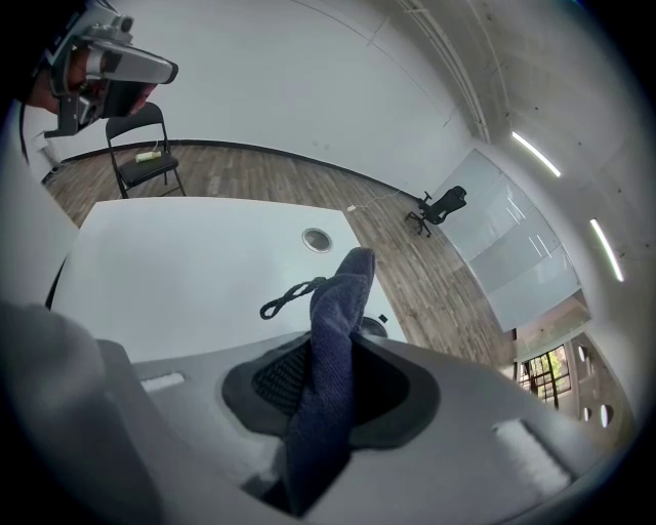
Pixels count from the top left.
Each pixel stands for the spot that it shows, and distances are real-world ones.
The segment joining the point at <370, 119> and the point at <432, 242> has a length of 2.34 meters.
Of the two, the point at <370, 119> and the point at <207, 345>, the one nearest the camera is the point at <207, 345>.
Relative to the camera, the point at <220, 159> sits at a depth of 1.40 meters.
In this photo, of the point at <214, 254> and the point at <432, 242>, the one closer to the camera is the point at <214, 254>.
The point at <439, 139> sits 2.32 meters from the camera.
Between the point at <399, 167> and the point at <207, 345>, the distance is 3.69 meters.
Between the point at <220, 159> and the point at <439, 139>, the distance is 3.83 meters.
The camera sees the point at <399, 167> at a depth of 2.82 meters.
